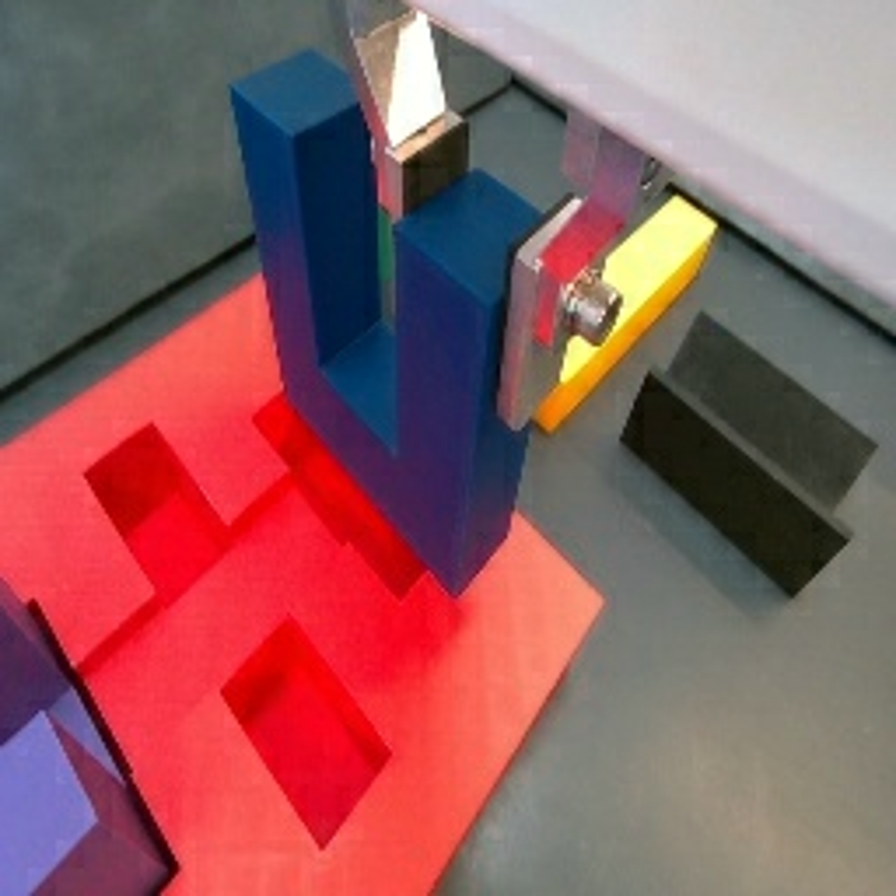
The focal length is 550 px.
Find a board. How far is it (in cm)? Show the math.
Pixel: (474, 684)
Endpoints: (36, 427), (471, 822)
Size in the image = sqrt((471 - 36)^2 + (822 - 427)^2) = 588 px
Physical size ≈ 23.3 cm
Depth = focal length * physical size / size in the image = 550 * 23.3 / 588 = 21.8 cm
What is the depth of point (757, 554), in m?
0.315
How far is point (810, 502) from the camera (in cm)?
28.2
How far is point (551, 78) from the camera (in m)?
0.077
